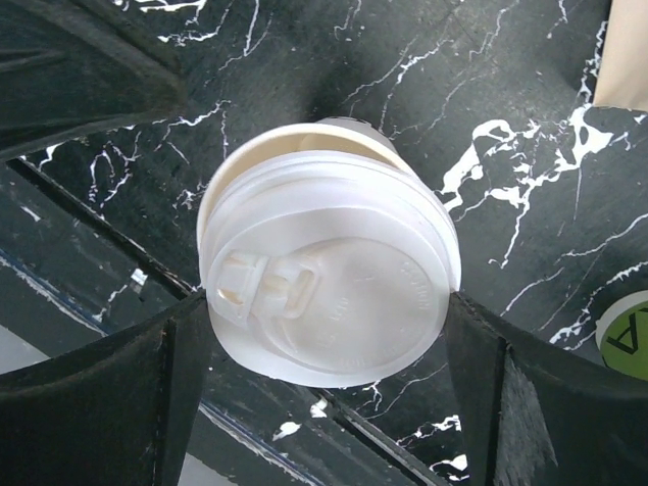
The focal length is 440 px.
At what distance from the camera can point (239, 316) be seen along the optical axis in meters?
0.142

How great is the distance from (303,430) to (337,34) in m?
0.287

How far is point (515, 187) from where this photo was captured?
249 millimetres

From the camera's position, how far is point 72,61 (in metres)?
0.117

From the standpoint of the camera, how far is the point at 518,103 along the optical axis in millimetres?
231

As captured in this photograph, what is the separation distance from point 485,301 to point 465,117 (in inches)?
4.68

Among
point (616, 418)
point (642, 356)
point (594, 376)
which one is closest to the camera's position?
point (616, 418)

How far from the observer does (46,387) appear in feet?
0.232

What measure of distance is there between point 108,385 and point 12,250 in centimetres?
29.2

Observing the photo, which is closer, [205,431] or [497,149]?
[497,149]

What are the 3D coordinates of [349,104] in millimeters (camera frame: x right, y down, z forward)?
(14, -76, 244)

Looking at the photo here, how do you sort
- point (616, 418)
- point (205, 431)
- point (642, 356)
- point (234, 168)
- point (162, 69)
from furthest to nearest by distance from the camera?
point (205, 431) → point (642, 356) → point (234, 168) → point (162, 69) → point (616, 418)

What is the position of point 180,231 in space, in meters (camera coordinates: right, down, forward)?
(-0.092, -0.007, 0.291)

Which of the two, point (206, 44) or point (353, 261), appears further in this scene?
point (206, 44)

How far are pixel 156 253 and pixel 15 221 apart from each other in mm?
98

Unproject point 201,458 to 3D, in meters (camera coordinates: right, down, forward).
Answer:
(-0.104, 0.184, 0.380)

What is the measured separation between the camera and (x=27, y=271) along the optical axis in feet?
1.057

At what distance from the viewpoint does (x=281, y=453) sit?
0.367 meters

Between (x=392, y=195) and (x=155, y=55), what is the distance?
80 millimetres

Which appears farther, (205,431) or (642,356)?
(205,431)

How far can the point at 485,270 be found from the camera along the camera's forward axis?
27.3 cm

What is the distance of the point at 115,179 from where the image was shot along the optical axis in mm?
282

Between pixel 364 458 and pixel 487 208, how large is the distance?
23.1 cm
